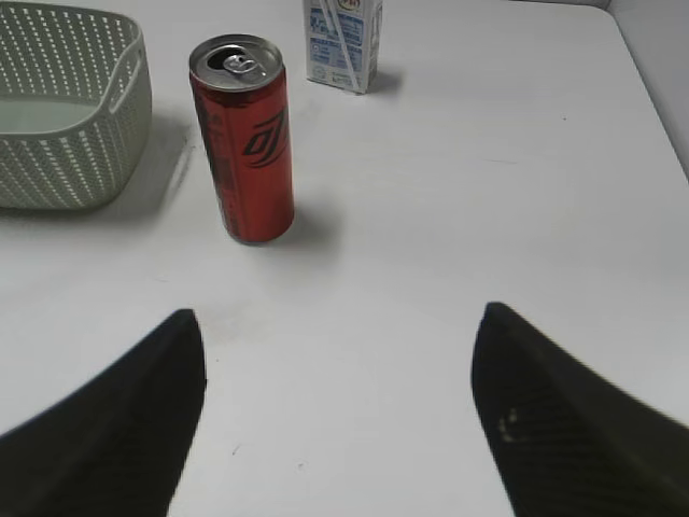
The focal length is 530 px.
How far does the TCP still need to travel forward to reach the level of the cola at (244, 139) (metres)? 0.203
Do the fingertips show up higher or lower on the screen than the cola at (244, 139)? lower
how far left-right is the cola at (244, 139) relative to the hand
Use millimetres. left 52
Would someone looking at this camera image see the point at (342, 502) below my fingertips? yes
